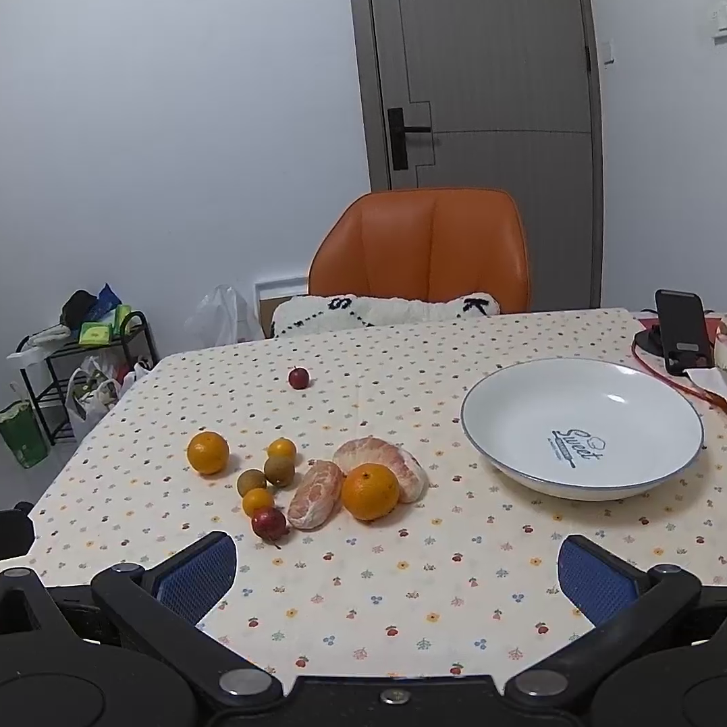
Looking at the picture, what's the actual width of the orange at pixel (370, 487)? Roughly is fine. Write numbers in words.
four centimetres
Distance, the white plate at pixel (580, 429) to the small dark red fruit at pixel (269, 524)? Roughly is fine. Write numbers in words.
twenty-eight centimetres
